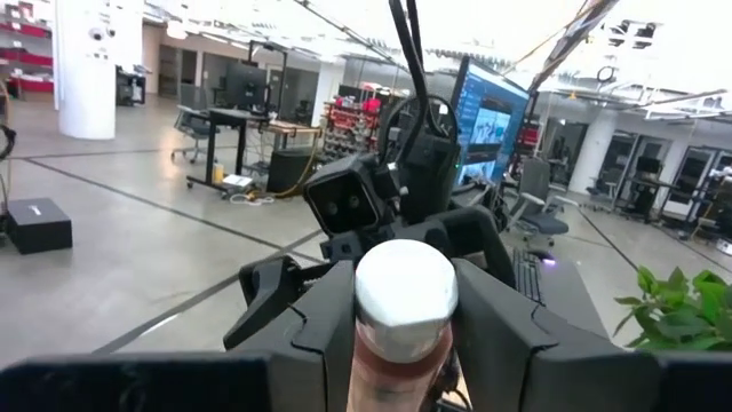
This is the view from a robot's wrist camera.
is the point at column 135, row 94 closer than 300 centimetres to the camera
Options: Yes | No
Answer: No
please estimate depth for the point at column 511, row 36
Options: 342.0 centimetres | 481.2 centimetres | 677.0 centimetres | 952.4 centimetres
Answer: 481.2 centimetres
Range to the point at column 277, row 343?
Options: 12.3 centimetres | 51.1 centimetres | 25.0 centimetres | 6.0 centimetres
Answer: 6.0 centimetres
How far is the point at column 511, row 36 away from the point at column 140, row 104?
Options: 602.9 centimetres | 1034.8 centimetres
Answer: 602.9 centimetres
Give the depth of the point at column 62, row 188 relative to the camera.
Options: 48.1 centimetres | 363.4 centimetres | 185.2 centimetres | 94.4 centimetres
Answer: 363.4 centimetres
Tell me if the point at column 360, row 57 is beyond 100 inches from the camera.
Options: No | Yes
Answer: Yes
